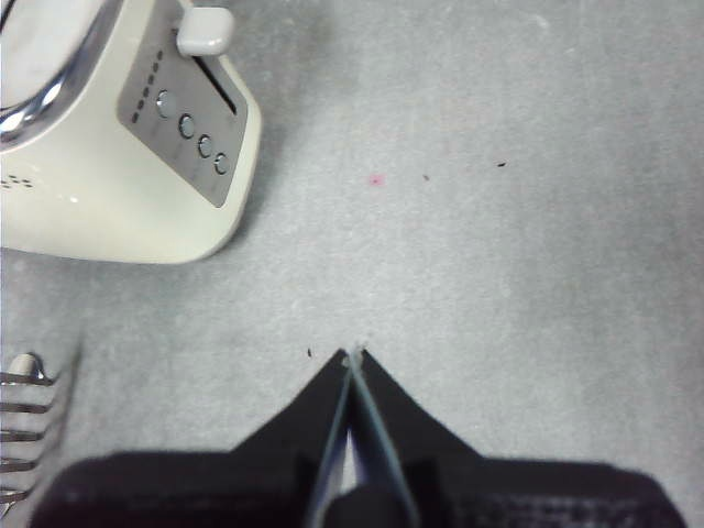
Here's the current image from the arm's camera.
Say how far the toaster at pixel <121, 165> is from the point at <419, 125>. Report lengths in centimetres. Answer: Around 21.1 centimetres.
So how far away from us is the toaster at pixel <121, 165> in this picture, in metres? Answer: Its depth is about 0.247 metres.
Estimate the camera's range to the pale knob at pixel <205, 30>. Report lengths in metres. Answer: Roughly 0.256 metres from the viewpoint.
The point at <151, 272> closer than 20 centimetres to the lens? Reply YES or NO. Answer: NO.
